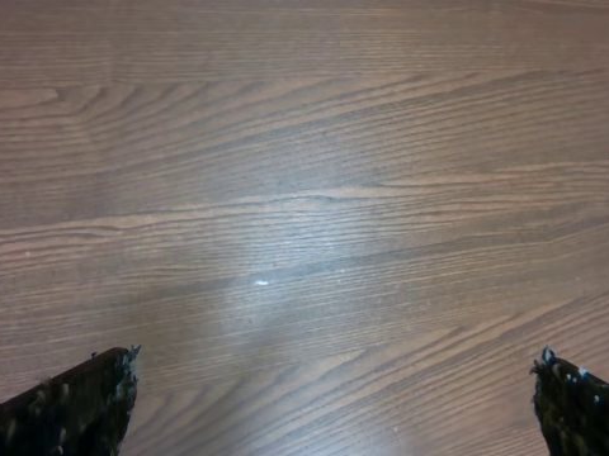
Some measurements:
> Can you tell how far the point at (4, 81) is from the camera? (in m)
Roughly 0.39 m.
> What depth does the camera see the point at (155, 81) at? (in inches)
Roughly 16 in.
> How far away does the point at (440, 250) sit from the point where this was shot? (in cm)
Roughly 43 cm.
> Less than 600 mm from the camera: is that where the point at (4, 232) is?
Yep.
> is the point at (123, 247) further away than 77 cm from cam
Nope.
